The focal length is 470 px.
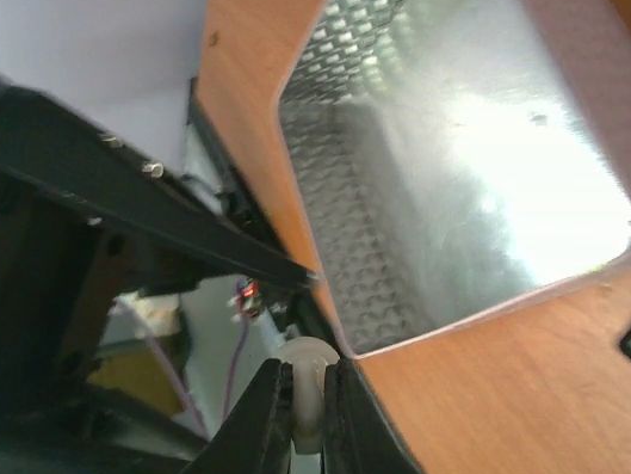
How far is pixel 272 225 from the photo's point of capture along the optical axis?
17.78 inches

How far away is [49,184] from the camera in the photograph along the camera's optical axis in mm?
102

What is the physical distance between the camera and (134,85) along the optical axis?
63.5cm

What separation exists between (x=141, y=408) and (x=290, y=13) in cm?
32.9

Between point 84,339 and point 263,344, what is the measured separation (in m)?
0.375

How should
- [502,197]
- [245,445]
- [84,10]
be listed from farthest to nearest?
1. [84,10]
2. [502,197]
3. [245,445]

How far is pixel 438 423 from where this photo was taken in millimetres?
276

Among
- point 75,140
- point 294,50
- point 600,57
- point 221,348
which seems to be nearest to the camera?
point 75,140

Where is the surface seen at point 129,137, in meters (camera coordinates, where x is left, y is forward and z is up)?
(0.278, 0.684, 0.148)

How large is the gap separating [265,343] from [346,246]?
9.97 inches

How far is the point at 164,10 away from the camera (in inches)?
23.09

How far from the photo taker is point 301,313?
0.413 meters

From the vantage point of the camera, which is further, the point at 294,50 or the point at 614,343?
the point at 294,50

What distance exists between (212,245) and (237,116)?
0.423m

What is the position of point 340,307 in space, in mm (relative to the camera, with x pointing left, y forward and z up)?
(-14, 270, -40)

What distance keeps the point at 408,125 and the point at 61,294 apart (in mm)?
195

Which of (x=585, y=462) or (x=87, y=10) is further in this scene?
(x=87, y=10)

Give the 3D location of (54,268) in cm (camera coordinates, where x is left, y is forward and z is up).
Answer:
(7.5, 13.1, -0.9)

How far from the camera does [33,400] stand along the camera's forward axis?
0.407 ft

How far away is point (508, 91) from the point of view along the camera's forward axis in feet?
0.665

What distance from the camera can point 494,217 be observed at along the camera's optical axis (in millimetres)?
218

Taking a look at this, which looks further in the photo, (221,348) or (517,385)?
(221,348)
